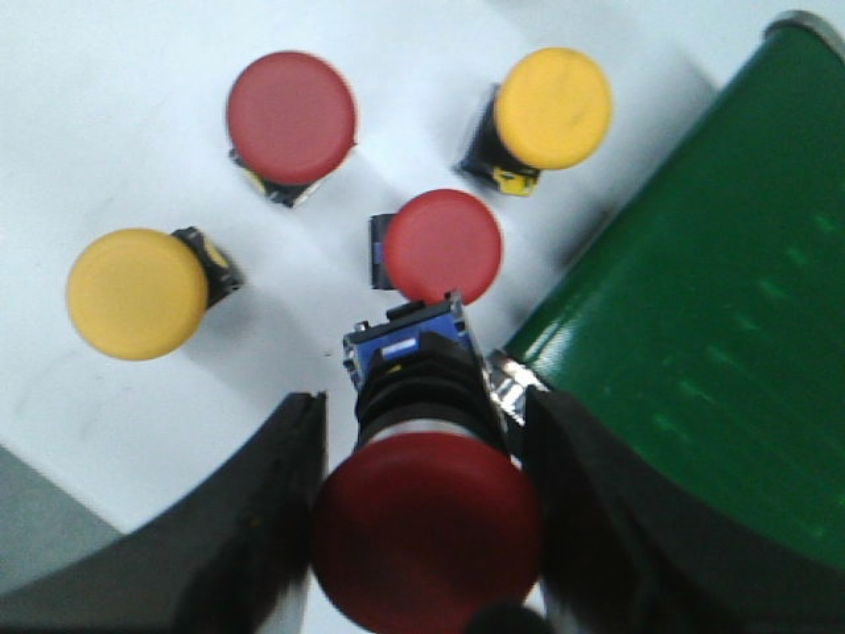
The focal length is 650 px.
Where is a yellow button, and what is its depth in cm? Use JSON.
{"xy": [136, 284], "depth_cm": 18.7}
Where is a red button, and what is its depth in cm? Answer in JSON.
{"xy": [292, 106], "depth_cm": 19.0}
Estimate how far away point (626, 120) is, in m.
0.283
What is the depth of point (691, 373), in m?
0.223
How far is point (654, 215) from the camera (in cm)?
21.8
